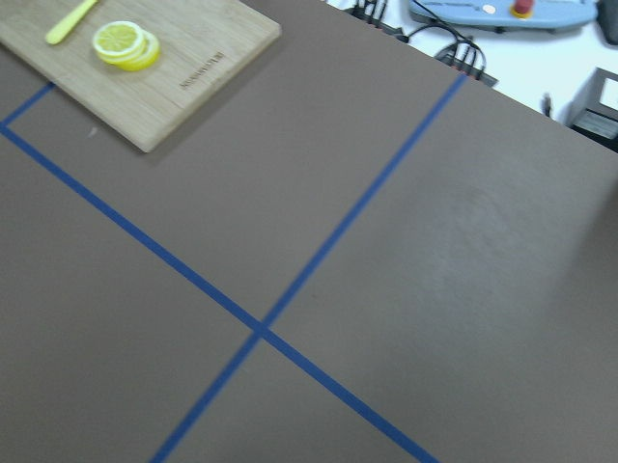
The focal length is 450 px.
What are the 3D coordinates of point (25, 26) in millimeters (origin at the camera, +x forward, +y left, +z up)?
(566, 363, 260)

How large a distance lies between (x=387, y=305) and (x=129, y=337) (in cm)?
24.7

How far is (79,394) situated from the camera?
15.66 inches

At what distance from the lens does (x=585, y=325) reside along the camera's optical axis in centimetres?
42.7

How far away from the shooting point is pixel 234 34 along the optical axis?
56.2 centimetres

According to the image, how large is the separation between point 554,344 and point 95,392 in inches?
16.73

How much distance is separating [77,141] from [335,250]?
321 millimetres

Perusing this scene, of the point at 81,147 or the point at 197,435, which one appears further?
the point at 81,147

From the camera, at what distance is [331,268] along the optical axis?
450mm

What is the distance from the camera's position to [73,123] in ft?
1.707

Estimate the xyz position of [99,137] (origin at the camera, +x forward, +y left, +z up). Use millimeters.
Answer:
(513, 241, 107)

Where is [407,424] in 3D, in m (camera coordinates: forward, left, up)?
(0.390, -0.085, -0.171)

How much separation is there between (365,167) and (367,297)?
150mm

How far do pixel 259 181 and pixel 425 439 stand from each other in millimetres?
300

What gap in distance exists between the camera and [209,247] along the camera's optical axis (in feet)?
1.501

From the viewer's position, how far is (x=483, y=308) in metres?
0.434

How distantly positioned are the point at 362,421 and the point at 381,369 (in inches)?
1.87

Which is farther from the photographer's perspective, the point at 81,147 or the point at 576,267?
the point at 81,147

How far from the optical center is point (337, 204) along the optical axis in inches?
18.86

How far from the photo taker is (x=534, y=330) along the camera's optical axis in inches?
16.74

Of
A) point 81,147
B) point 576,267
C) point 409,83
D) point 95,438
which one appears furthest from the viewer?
point 409,83

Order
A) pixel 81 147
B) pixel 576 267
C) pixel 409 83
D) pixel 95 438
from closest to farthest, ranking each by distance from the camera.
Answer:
pixel 95 438 → pixel 576 267 → pixel 81 147 → pixel 409 83

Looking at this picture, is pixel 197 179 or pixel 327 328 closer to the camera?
pixel 327 328
